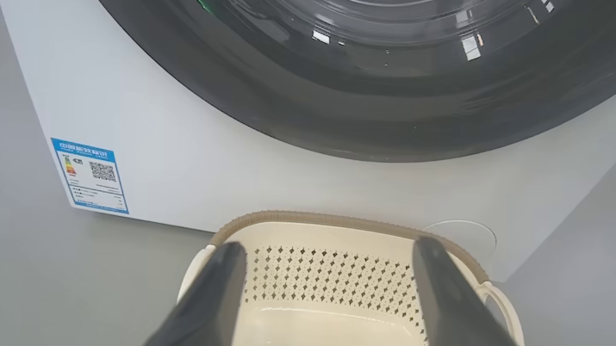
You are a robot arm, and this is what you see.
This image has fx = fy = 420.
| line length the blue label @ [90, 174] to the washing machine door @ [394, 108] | 34.8 cm. |
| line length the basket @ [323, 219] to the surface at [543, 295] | 35.9 cm. |
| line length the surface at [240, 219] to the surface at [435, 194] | 20.6 cm. |
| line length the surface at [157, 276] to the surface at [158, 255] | 3.0 cm. |
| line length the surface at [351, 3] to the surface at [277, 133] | 12.2 cm. |
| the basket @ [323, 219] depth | 43.7 cm. |
